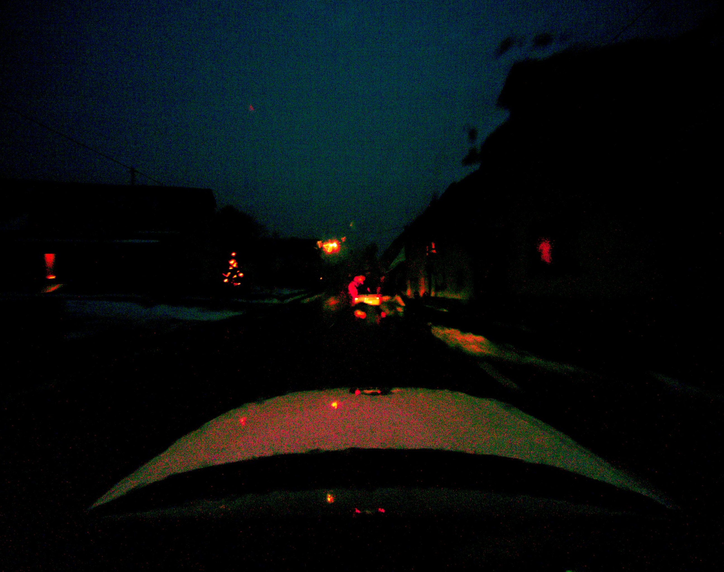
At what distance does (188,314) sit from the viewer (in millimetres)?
12551

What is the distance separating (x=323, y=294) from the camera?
1340 inches

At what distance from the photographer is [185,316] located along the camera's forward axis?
12.3m

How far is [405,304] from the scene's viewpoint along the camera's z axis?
18.4m

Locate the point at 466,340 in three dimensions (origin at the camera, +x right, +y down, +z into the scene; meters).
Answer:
(2.35, 1.32, 6.43)

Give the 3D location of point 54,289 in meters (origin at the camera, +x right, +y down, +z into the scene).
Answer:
(-21.36, 0.36, 18.54)

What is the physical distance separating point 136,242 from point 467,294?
71.6 ft

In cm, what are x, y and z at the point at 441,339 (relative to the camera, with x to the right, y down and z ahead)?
(199, 145, 727)

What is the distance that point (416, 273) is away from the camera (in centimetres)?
2531

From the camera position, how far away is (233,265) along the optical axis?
25434 mm

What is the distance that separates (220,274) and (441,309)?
25242mm

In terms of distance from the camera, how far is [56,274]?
19.3 metres

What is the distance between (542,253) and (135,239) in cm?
2619

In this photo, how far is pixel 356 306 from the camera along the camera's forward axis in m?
15.7

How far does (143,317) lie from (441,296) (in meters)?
16.2

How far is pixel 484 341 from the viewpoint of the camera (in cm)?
624
